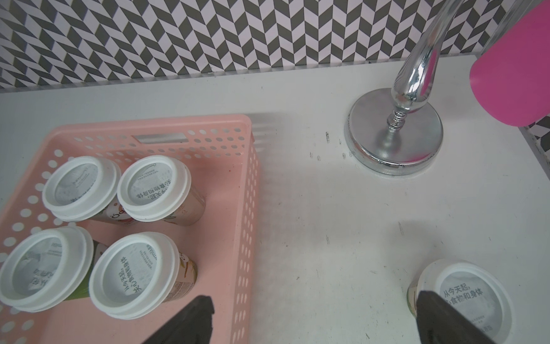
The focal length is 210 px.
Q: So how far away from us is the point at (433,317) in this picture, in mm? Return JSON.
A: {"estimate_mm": 69}
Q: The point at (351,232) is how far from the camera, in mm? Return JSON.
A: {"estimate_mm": 267}
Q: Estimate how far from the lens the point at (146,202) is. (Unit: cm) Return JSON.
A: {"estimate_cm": 25.0}
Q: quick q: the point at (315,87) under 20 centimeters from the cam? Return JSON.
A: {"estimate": false}
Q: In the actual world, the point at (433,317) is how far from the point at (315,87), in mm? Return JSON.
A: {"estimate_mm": 391}
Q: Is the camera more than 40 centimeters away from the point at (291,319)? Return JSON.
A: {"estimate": false}
